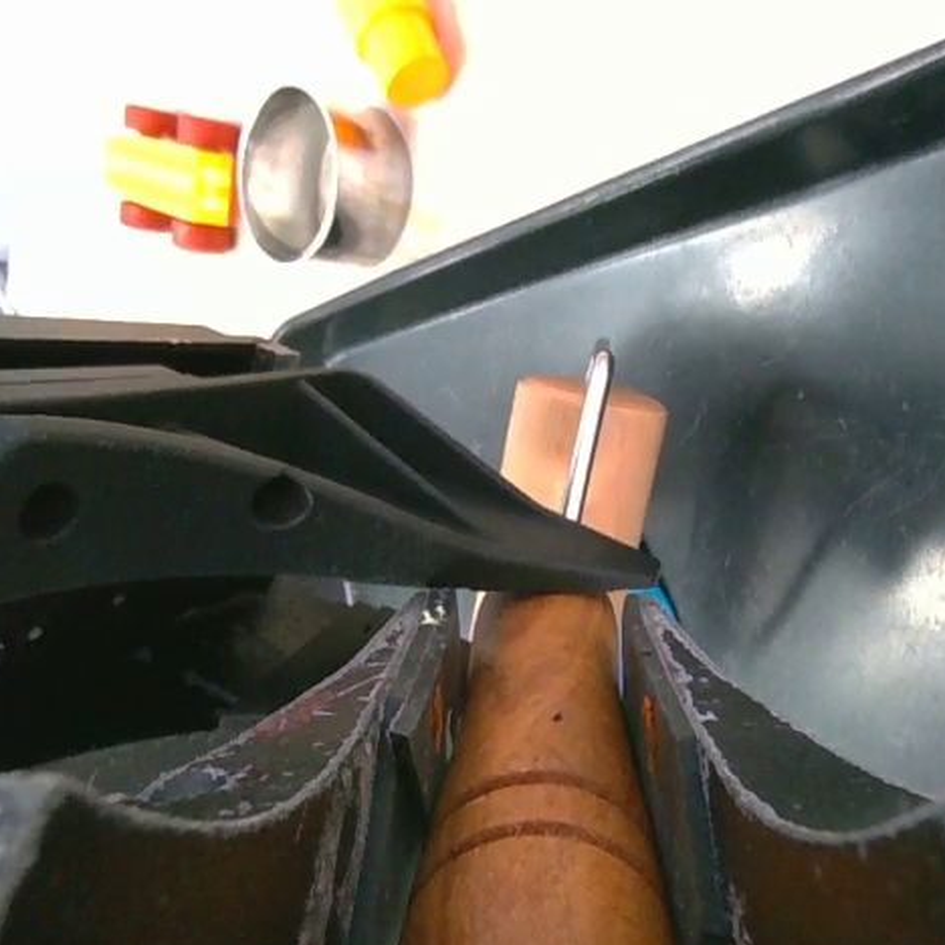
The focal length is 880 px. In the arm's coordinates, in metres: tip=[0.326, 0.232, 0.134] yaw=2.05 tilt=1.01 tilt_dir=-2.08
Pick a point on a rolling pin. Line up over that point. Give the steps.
Rolling pin: at (536, 879)
Where the gripper would land: (540, 611)
Error right in the image ~ 0.042 m
Error up in the image ~ -0.014 m
Image right, in the arm's axes = (cos(yaw), sin(yaw)) = (cos(2.05), sin(2.05)) = (-0.461, 0.887)
Image up, in the arm's axes = (-sin(yaw), cos(yaw)) = (-0.887, -0.461)
Move = error right * image right + error up * image up = 0.042 * (-0.461, 0.887) + (-0.014) * (-0.887, -0.461) = (-0.007, 0.044) m
New position = tip + move = (0.326, 0.232) + (-0.007, 0.044) = (0.319, 0.276) m
Distance to move = sqrt((-0.007)**2 + 0.044**2) = 0.045 m
Lined up already (within 0.02 m)? 0.045 >= 0.02, so no
